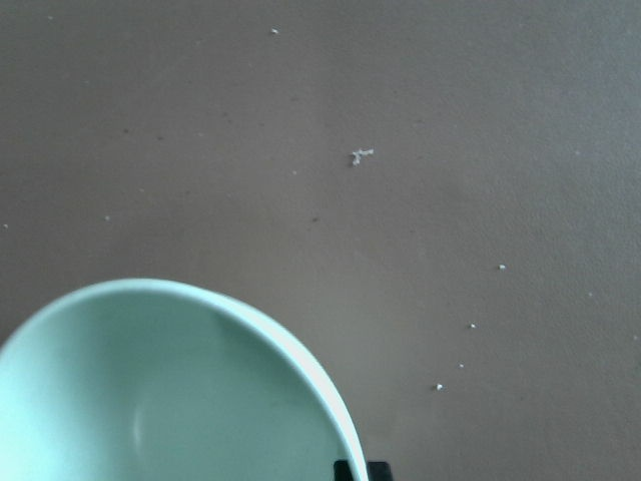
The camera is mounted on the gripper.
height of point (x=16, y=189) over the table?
about 0.0 cm
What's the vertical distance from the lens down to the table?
about 18.0 cm
